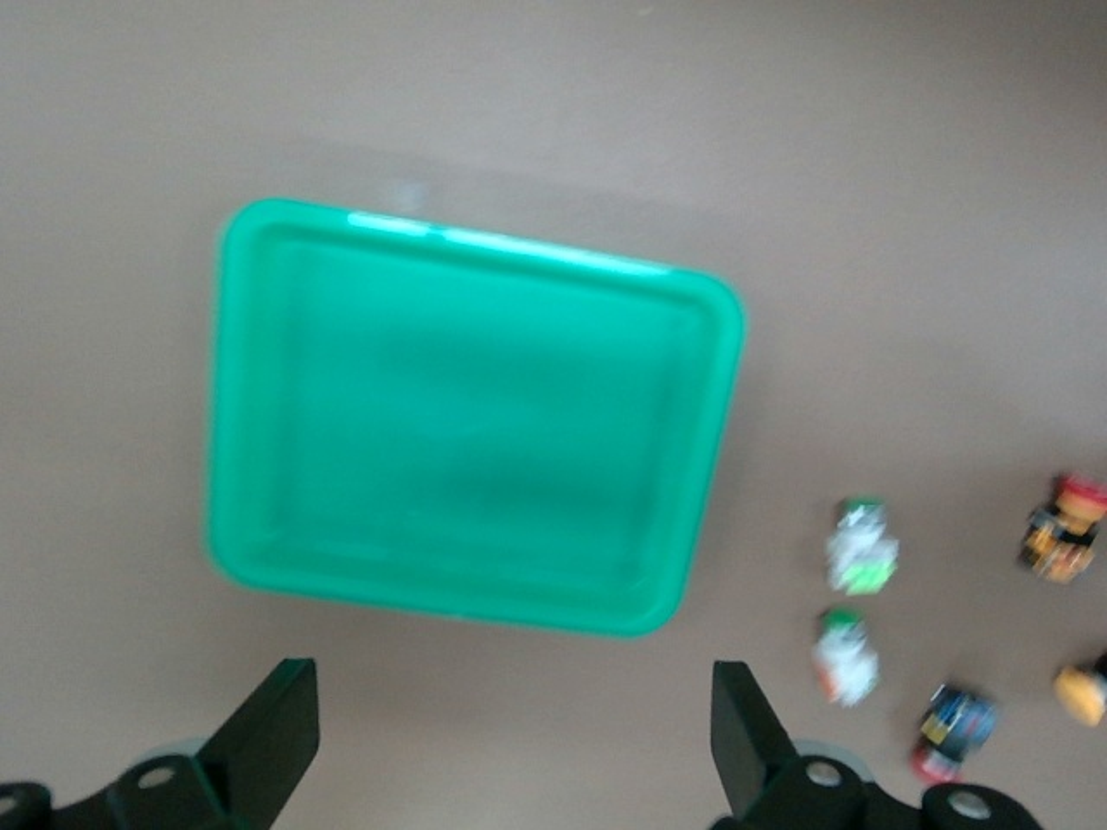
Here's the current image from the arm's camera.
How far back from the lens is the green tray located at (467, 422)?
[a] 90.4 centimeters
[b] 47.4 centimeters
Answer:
[b]
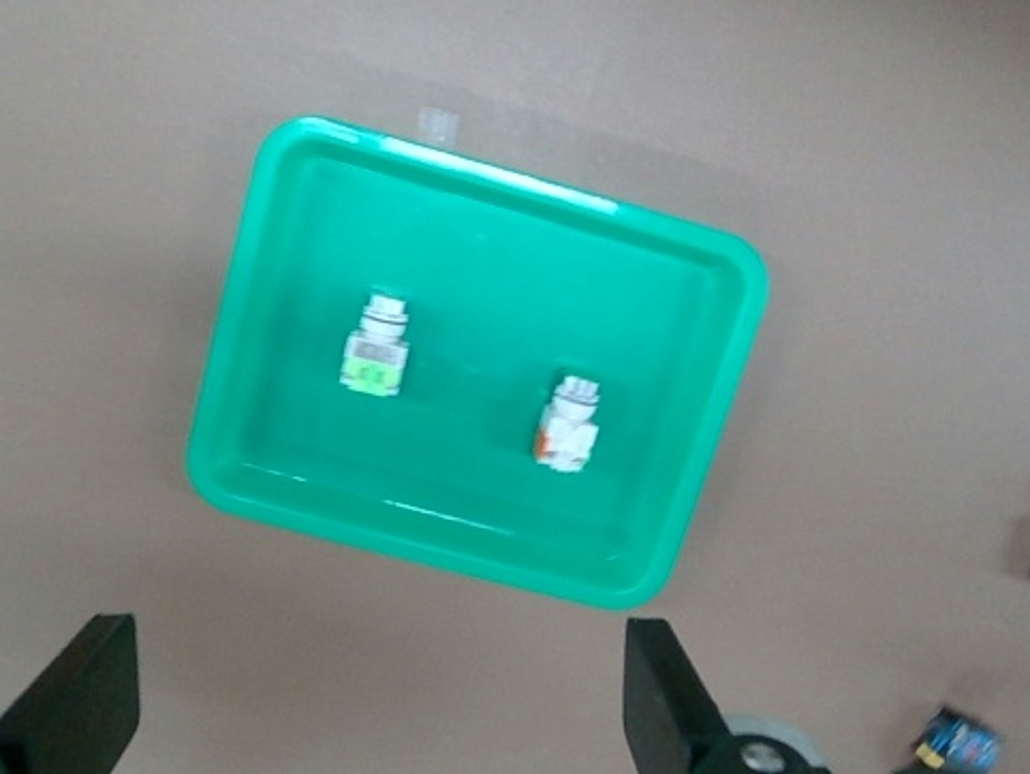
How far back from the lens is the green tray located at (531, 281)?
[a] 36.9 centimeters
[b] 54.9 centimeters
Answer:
[b]
